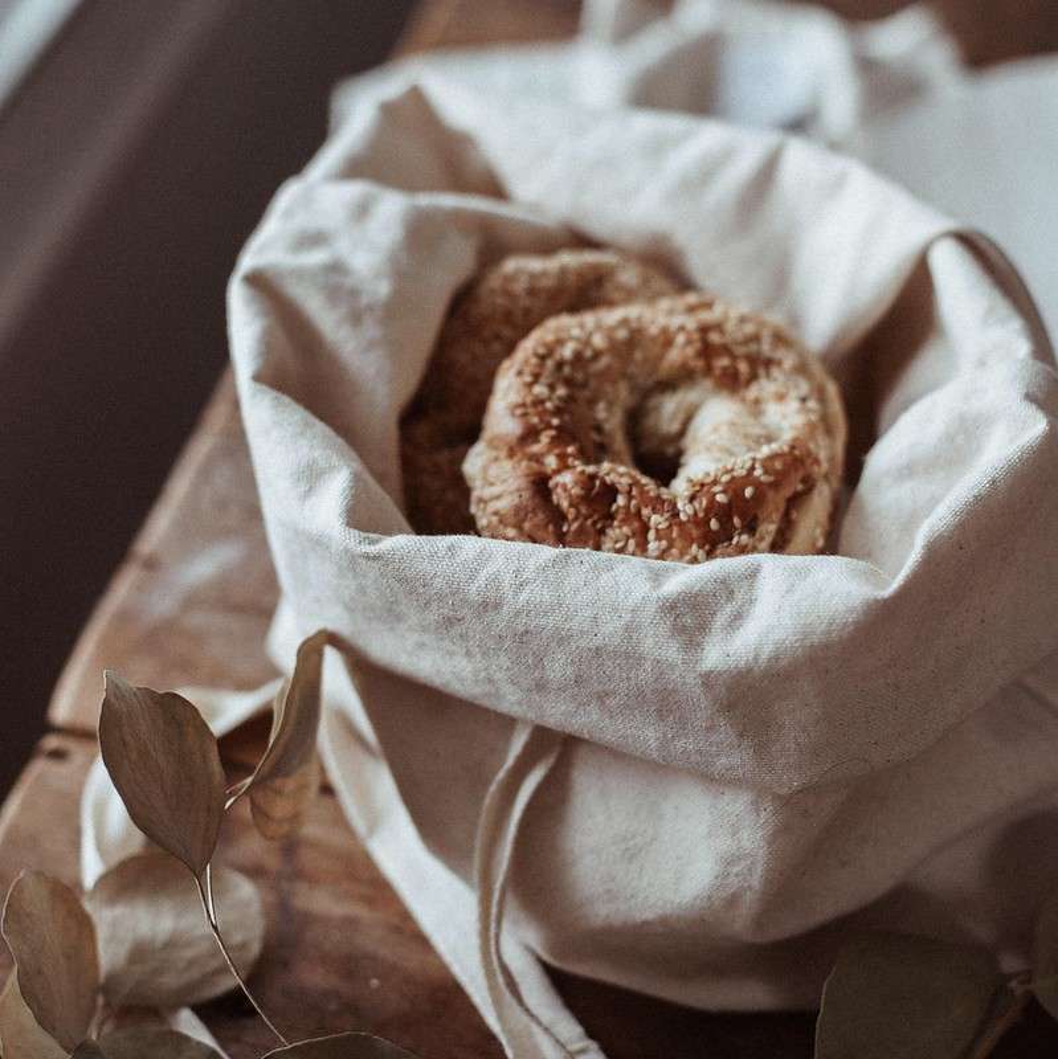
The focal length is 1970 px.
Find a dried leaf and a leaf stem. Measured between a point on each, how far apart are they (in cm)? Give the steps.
Dried leaf: pixel (290, 749), depth ≈ 51.8 cm
Leaf stem: pixel (224, 948), depth ≈ 48.5 cm
Offset across the image ≈ 4.7 cm
Depth offset = 51.8 − 48.5 = 3.3 cm
Straight-line distance = √(offset across the image² + depth offset²) = √(4.7² + 3.3²) = 5.7 cm
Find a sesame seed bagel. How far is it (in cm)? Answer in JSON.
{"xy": [660, 434], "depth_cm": 56.9}
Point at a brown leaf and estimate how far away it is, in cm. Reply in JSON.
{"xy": [163, 768], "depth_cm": 48.9}
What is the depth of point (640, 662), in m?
0.475
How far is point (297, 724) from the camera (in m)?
0.517
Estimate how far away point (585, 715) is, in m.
0.492
